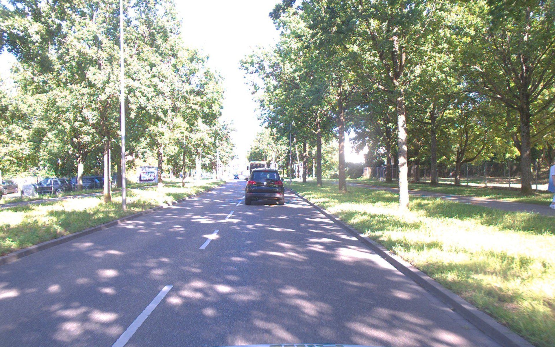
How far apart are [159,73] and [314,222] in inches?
449

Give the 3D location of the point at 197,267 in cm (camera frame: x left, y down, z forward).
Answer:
(136, 149, 753)

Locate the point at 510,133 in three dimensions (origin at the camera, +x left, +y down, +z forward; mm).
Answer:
(-13331, -2063, 27233)

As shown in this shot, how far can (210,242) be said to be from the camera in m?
10.1

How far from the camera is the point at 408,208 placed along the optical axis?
1618cm

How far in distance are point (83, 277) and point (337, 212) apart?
404 inches

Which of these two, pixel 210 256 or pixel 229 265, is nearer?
pixel 229 265

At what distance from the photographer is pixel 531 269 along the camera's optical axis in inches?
249

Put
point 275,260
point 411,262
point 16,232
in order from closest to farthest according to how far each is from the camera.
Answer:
point 411,262
point 275,260
point 16,232

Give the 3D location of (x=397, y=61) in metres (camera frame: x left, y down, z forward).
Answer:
(-4.11, -3.69, 16.60)

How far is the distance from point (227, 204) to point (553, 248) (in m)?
15.2

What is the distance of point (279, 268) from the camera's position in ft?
24.5

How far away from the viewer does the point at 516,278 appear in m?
5.77

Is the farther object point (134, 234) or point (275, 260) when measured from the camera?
point (134, 234)

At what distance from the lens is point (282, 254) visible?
8836 mm

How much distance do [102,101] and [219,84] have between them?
1255 centimetres

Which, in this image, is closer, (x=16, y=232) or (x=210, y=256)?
(x=210, y=256)

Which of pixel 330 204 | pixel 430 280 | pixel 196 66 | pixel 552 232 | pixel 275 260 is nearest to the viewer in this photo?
pixel 430 280

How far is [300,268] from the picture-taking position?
745 cm

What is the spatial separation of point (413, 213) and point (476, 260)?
8356 millimetres

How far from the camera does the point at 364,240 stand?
34.5 feet

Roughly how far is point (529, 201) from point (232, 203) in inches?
502

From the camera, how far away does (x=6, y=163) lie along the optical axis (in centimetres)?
2732
